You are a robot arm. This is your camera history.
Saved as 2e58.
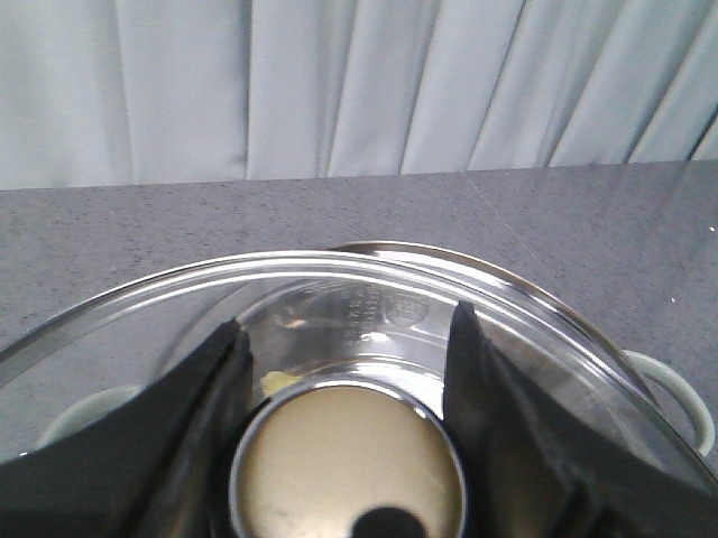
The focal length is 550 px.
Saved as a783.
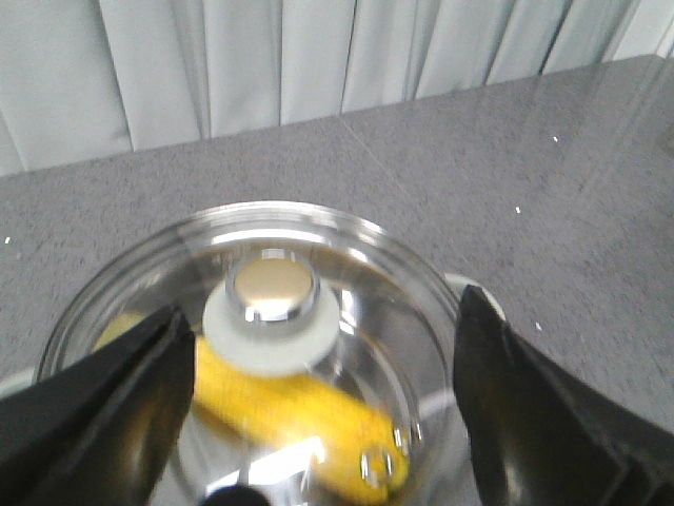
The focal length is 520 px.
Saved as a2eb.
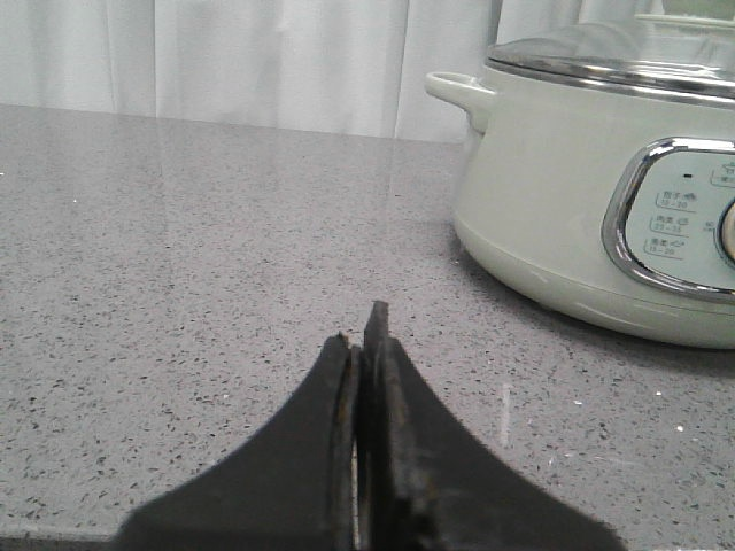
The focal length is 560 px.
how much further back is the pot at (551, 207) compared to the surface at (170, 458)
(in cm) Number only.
8.5
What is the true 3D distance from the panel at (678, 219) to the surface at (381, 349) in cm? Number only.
20.3
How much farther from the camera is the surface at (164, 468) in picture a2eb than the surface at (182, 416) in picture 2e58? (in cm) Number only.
12.1
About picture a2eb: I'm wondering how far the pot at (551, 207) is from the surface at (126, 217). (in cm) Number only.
30.2
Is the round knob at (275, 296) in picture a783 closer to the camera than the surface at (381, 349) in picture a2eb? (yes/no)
No.
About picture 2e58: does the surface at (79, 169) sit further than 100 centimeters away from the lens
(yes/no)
No.
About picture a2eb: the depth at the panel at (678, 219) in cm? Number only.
25.5
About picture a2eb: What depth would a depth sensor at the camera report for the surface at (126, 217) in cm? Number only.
41.9
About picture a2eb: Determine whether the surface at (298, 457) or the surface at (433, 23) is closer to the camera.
surface at (298, 457)
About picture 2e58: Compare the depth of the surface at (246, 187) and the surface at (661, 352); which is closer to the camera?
surface at (661, 352)
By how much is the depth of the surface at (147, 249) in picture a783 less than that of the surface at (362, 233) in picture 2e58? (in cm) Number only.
24.5
